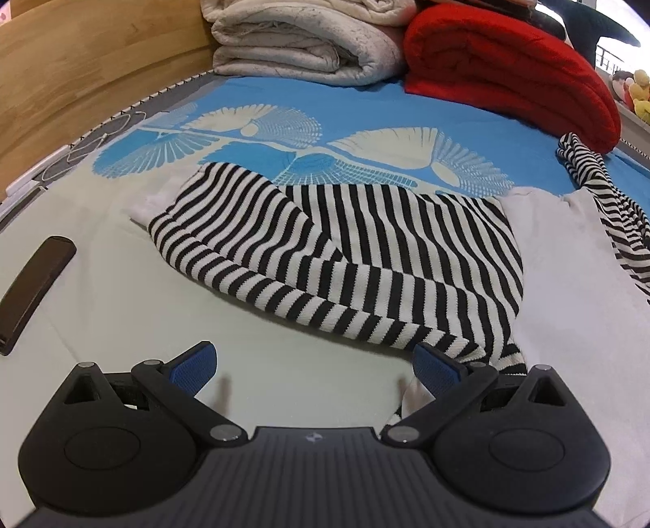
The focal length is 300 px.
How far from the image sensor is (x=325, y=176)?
0.34 m

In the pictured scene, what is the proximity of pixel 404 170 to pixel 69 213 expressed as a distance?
1.546 feet

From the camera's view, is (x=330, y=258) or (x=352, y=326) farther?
(x=330, y=258)

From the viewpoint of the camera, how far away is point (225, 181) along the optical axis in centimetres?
29.9

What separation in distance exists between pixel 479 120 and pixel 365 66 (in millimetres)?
277

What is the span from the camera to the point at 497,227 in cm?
26.0

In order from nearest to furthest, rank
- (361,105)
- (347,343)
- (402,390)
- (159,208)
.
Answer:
1. (402,390)
2. (347,343)
3. (159,208)
4. (361,105)

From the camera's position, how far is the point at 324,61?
60.0cm

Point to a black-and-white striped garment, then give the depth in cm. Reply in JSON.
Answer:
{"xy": [345, 252], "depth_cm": 24.4}

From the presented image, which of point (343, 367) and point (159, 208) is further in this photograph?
point (159, 208)

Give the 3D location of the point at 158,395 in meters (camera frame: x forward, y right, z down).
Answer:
(0.070, -0.044, 0.034)

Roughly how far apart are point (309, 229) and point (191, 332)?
0.408ft

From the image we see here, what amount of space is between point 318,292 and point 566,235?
0.944 feet

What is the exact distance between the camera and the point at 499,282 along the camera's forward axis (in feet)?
0.69

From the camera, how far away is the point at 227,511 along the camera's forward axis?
0.04 metres

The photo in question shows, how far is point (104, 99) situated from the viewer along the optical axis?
555 millimetres

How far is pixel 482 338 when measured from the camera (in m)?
0.17

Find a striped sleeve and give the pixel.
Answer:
(609,202)

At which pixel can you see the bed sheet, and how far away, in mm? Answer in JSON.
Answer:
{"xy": [365, 109], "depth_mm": 504}

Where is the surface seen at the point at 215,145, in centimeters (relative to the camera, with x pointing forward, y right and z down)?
(41.2, -15.6, -19.4)
